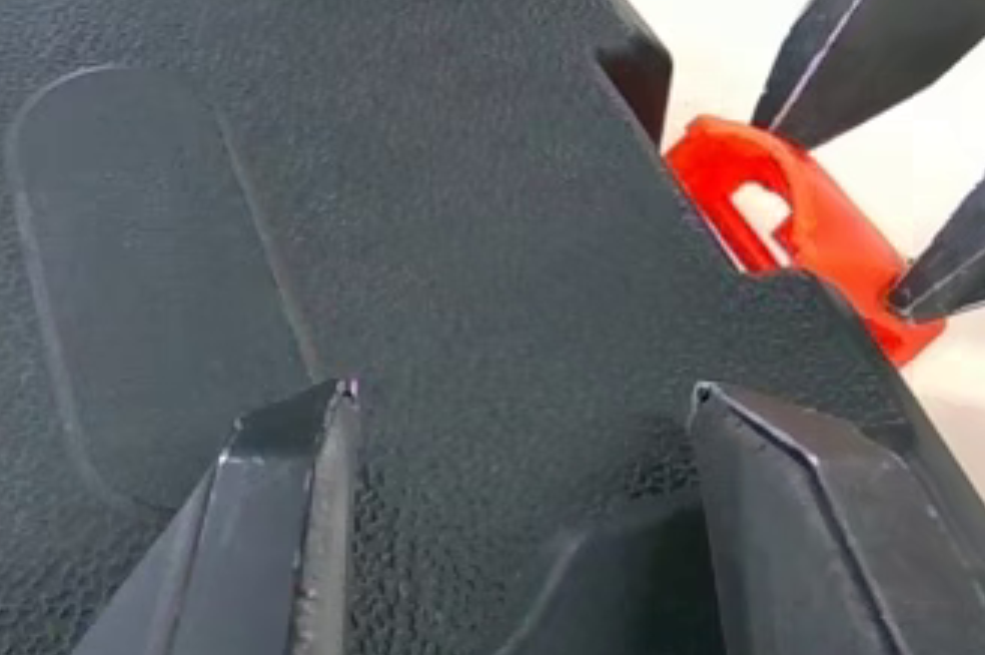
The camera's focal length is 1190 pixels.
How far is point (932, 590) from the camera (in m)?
0.064
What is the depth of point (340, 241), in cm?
11.9
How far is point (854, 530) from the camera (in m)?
0.068
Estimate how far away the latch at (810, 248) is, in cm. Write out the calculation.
Actual size ≈ 4.0 cm
Edge pixels: (693, 120), (911, 360)
Size in pixels = sqrt((911 - 693)^2 + (360 - 120)^2) = 324 px
Depth = focal length * actual size / size in pixels = 1190 * 4.0 / 324 = 14.7 cm
